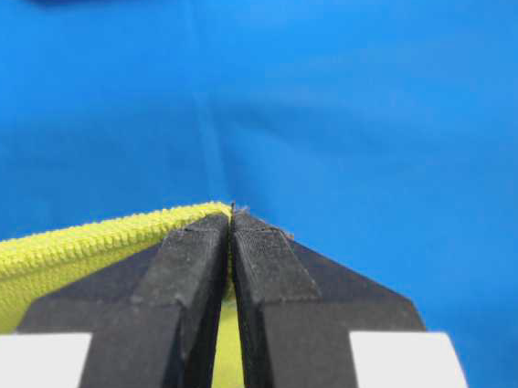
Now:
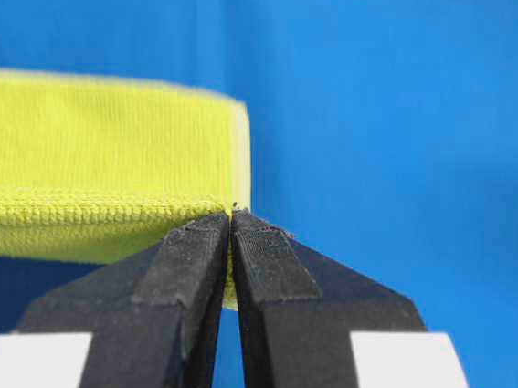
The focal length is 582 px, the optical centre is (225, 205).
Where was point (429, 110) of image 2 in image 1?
[374, 276]
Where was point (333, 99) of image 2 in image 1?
hidden
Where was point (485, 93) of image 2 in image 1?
[417, 251]
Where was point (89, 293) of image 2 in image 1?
on the gripper
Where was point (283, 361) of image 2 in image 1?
on the gripper
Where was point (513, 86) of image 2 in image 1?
[440, 239]
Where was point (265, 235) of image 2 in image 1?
on the gripper
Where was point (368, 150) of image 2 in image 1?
hidden
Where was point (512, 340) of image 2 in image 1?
out of view
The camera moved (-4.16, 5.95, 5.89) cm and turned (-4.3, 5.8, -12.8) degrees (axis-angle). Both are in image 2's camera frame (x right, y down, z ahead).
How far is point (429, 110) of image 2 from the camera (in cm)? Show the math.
Match in image 1: (374, 276)
Lens distortion: small
Corrected for the turn = (374, 276) rotated by (4.3, -5.8, 12.8) degrees = (298, 255)
Parallax in y = 255 − 110 = 145 px
Pixels from centre = 255 − 205 = 50 px
Depth = (focal length × move down − pixels from centre × move ahead) ÷ parallax = (582 × 5.95 − 50 × 5.89) ÷ 145 = (3462.9 − 294.5) ÷ 145 = 3168.4 ÷ 145 = 21.9 cm
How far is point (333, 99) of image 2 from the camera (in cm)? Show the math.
Match in image 1: hidden, so can't triangulate
Estimated depth ≈ 21.3 cm
